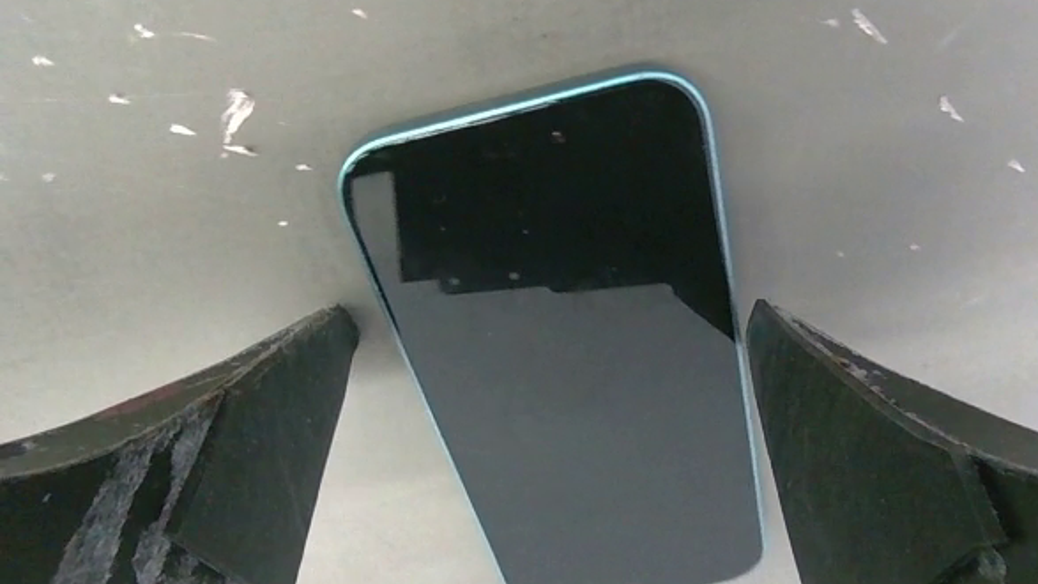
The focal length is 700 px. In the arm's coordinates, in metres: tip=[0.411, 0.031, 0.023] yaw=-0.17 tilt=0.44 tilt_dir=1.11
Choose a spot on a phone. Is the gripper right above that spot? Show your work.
Phone: pixel (540, 232)
Spot straight below the gripper: (548, 328)
Error right in the image ≈ -0.002 m
Error up in the image ≈ 0.024 m
Image right, in the arm's axes = (cos(yaw), sin(yaw)) = (cos(-0.17), sin(-0.17)) = (0.986, -0.169)
Image up, in the arm's axes = (-sin(yaw), cos(yaw)) = (0.169, 0.986)
Move = error right × image right + error up × image up = -0.002 × (0.986, -0.169) + 0.024 × (0.169, 0.986) = (0.002, 0.024) m
New position = tip + move = (0.411, 0.031) + (0.002, 0.024) = (0.413, 0.055) m
Length of the move = √(0.002² + 0.024²) = 0.024 m
Lined up (within 0.02 m)? 0.024 ≥ 0.02, so no
